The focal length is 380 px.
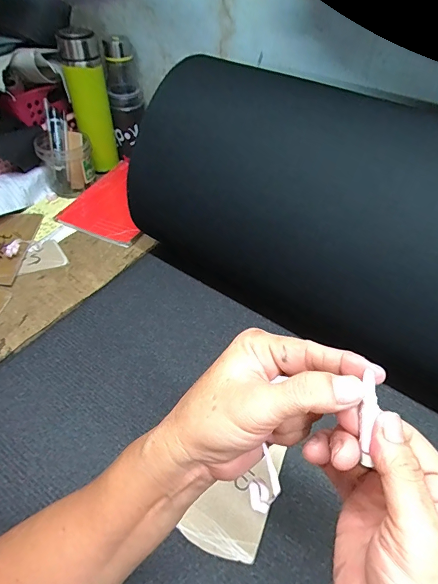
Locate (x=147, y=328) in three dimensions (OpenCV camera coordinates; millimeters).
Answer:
(-92, 47, 488)

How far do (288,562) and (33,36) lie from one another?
828mm

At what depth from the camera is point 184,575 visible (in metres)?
0.318

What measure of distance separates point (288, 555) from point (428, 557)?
0.717 ft

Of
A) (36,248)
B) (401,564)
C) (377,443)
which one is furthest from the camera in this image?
(36,248)

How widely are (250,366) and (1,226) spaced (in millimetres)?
568

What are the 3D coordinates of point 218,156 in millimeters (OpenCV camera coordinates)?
(-1, -168, 464)

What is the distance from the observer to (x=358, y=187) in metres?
0.530

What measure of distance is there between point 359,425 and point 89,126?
2.200ft

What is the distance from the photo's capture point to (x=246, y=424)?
0.604 feet

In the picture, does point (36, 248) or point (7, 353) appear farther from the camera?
point (36, 248)

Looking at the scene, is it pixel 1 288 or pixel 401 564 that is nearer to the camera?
pixel 401 564

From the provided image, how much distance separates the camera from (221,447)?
19.2cm

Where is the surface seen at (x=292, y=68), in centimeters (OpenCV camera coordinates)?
(10.1, -30.7, 51.7)

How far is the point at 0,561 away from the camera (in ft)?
0.789

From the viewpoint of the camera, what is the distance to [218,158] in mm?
467

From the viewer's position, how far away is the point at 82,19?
2.186 feet

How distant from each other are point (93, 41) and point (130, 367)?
51.0 cm

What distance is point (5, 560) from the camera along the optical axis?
23.9 centimetres

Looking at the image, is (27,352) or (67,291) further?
(67,291)

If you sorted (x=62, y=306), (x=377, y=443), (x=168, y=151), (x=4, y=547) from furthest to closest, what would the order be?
1. (x=62, y=306)
2. (x=168, y=151)
3. (x=4, y=547)
4. (x=377, y=443)

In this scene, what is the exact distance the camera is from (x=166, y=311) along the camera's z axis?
0.508 metres

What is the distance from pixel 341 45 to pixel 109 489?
53.6 centimetres
